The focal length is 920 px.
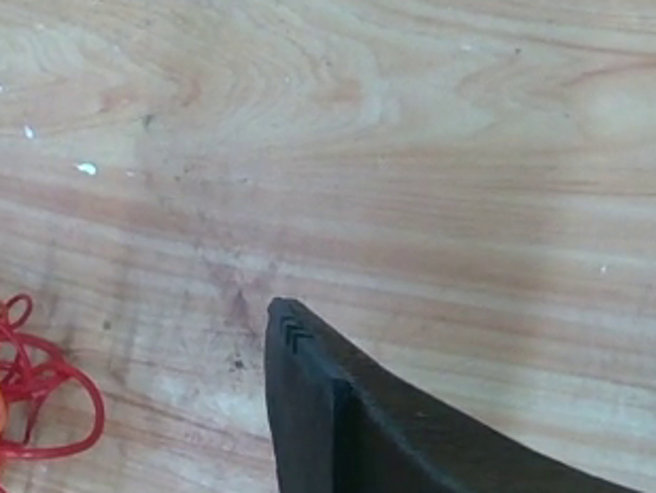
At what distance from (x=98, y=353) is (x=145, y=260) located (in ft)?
0.11

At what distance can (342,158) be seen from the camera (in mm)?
270

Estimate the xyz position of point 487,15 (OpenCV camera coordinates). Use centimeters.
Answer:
(4.2, -6.4, 26.3)

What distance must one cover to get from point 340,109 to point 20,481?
0.16 meters

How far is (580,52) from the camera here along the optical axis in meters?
0.26

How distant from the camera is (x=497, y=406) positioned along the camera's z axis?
0.26 meters

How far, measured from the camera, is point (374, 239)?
0.27 meters

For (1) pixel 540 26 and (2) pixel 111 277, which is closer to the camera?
(1) pixel 540 26

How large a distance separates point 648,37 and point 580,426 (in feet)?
0.33

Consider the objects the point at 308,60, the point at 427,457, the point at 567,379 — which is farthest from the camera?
the point at 308,60

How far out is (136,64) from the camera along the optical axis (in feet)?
0.94

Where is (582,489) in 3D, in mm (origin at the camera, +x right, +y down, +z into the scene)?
(20, 20, 83)

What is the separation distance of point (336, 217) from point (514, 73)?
0.06 m

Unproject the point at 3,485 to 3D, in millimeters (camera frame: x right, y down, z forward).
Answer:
(-105, 79, 287)

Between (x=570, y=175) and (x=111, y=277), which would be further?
(x=111, y=277)

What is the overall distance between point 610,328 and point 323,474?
15.6 centimetres

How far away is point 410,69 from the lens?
10.51 inches

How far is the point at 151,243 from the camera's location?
281 millimetres

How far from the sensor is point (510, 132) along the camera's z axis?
260 millimetres

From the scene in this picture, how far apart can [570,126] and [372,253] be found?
0.06 metres

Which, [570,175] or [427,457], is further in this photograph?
[570,175]

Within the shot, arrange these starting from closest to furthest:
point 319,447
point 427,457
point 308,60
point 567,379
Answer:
point 427,457 < point 319,447 < point 567,379 < point 308,60

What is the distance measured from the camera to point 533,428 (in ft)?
0.83
